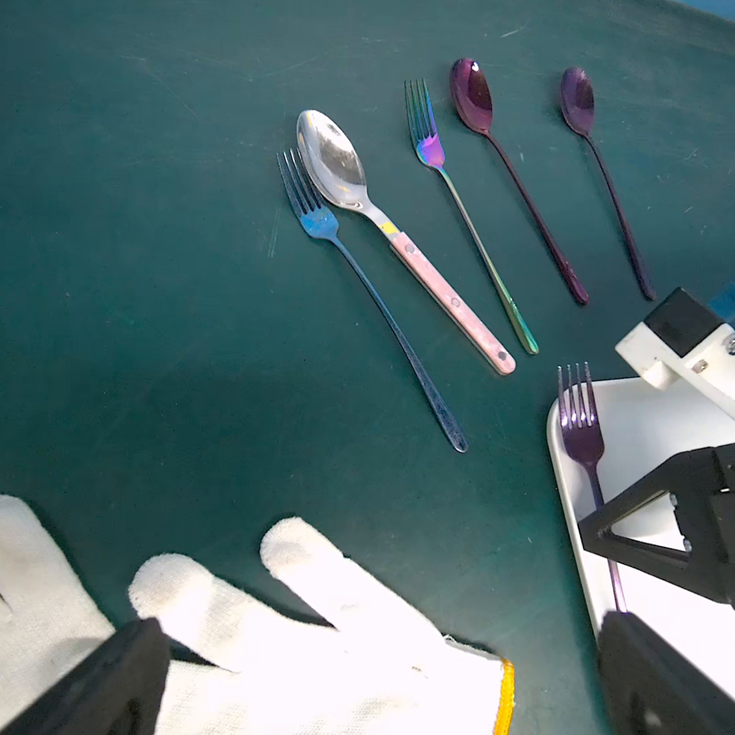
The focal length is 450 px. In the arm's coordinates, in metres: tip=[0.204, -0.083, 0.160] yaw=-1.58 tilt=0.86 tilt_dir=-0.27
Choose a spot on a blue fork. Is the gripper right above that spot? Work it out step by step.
Blue fork: at (360, 278)
Where the gripper would land: (300, 568)
Offset right in the image ~ 0.030 m
Offset up in the image ~ 0.161 m
Image right, in the arm's axes = (cos(yaw), sin(yaw)) = (cos(-1.58), sin(-1.58)) = (-0.009, -1.000)
Image up, in the arm's axes = (-sin(yaw), cos(yaw)) = (1.000, -0.009)
Move = offset right * image right + offset up * image up = 0.030 * (-0.009, -1.000) + 0.161 * (1.000, -0.009) = (0.161, -0.031) m
Goal = tip + move = (0.204, -0.083) + (0.161, -0.031) = (0.365, -0.114) m
Distance to move = sqrt(0.161**2 + (-0.031)**2) = 0.164 m
Lined up (within 0.02 m)? 0.164 >= 0.02, so no
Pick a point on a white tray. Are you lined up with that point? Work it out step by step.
White tray: at (654, 432)
Where the gripper would land: (300, 568)
Offset right in the image ~ 0.243 m
Offset up in the image ~ 0.077 m
Image right, in the arm's axes = (cos(yaw), sin(yaw)) = (cos(-1.58), sin(-1.58)) = (-0.009, -1.000)
Image up, in the arm's axes = (-sin(yaw), cos(yaw)) = (1.000, -0.009)
Move = offset right * image right + offset up * image up = 0.243 * (-0.009, -1.000) + 0.077 * (1.000, -0.009) = (0.075, -0.244) m
Goal = tip + move = (0.204, -0.083) + (0.075, -0.244) = (0.279, -0.327) m
Distance to move = sqrt(0.075**2 + (-0.244)**2) = 0.255 m
Lined up (within 0.02 m)? 0.255 >= 0.02, so no
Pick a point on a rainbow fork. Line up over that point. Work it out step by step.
Rainbow fork: at (434, 154)
Where the gripper would land: (300, 568)
Offset right in the image ~ 0.085 m
Offset up in the image ~ 0.266 m
Image right, in the arm's axes = (cos(yaw), sin(yaw)) = (cos(-1.58), sin(-1.58)) = (-0.009, -1.000)
Image up, in the arm's axes = (-sin(yaw), cos(yaw)) = (1.000, -0.009)
Move = offset right * image right + offset up * image up = 0.085 * (-0.009, -1.000) + 0.266 * (1.000, -0.009) = (0.265, -0.087) m
Goal = tip + move = (0.204, -0.083) + (0.265, -0.087) = (0.469, -0.170) m
Distance to move = sqrt(0.265**2 + (-0.087)**2) = 0.279 m
Lined up before the move (within 0.02 m)? 0.279 >= 0.02, so no
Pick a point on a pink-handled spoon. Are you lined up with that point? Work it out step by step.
Pink-handled spoon: at (339, 160)
Where the gripper would land: (300, 568)
Offset right in the image ~ 0.010 m
Offset up in the image ~ 0.231 m
Image right, in the arm's axes = (cos(yaw), sin(yaw)) = (cos(-1.58), sin(-1.58)) = (-0.009, -1.000)
Image up, in the arm's axes = (-sin(yaw), cos(yaw)) = (1.000, -0.009)
Move = offset right * image right + offset up * image up = 0.010 * (-0.009, -1.000) + 0.231 * (1.000, -0.009) = (0.231, -0.012) m
Goal = tip + move = (0.204, -0.083) + (0.231, -0.012) = (0.435, -0.095) m
Distance to move = sqrt(0.231**2 + (-0.012)**2) = 0.231 m
Lined up (within 0.02 m)? 0.231 >= 0.02, so no
